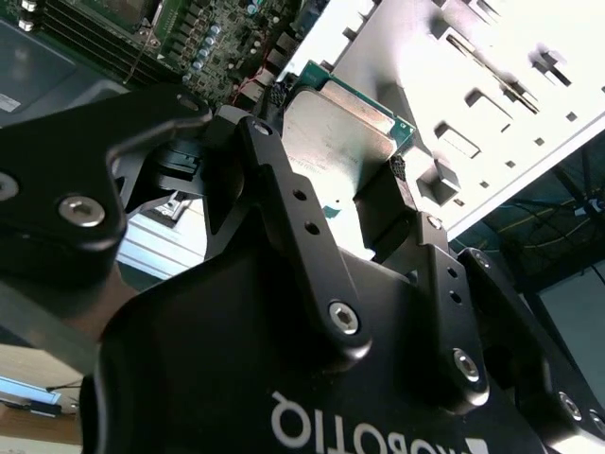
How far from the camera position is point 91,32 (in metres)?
0.366

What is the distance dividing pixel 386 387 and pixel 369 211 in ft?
0.293

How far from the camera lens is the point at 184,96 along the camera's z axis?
0.109 meters

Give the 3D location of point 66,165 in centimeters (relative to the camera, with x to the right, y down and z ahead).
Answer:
(-4.4, -1.1, 7.0)

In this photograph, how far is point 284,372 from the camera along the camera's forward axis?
2.58 inches

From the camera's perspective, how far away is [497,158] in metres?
0.465

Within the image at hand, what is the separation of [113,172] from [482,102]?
419 mm

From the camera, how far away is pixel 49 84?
345 millimetres

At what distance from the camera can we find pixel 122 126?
0.086 m

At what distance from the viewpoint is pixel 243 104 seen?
1.293 feet

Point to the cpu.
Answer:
(333, 142)

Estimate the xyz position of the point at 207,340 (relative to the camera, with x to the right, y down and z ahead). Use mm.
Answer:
(-16, 19, 63)

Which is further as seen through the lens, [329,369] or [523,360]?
[523,360]

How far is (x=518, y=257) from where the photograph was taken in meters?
1.644

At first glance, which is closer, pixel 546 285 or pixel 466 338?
pixel 466 338

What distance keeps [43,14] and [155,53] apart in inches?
4.13

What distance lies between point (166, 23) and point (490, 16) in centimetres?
30.9

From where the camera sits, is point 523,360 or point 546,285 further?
point 546,285
